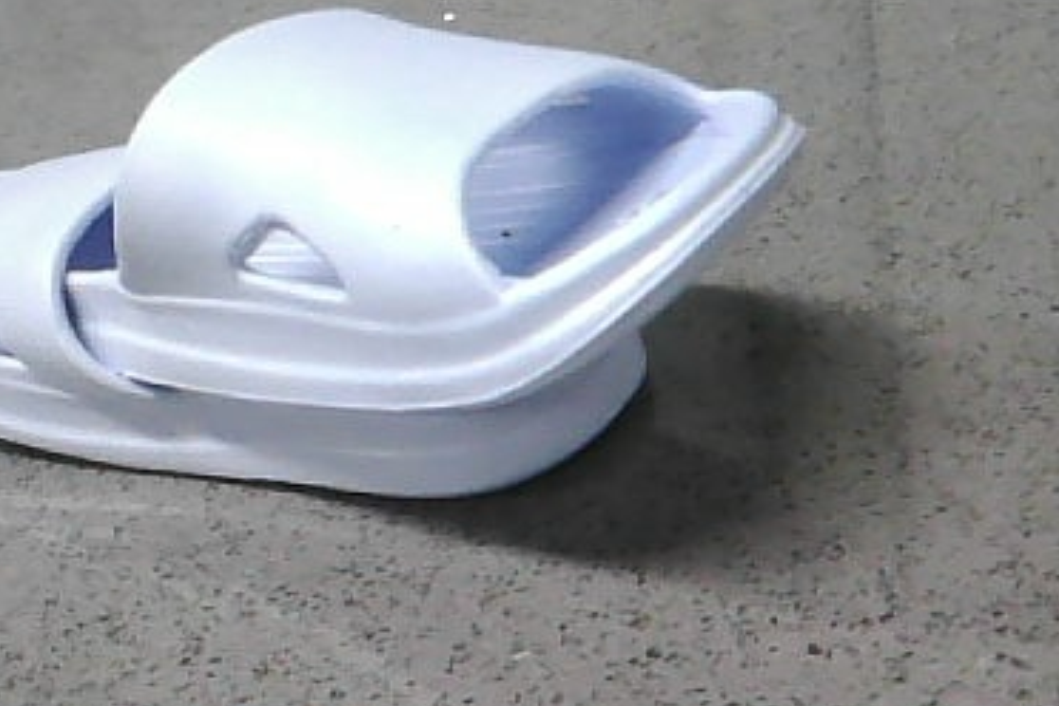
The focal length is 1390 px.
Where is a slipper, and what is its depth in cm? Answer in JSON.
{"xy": [374, 254], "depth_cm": 25.0}
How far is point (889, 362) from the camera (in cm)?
33.0
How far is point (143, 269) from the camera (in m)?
0.295
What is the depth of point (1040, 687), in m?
0.250
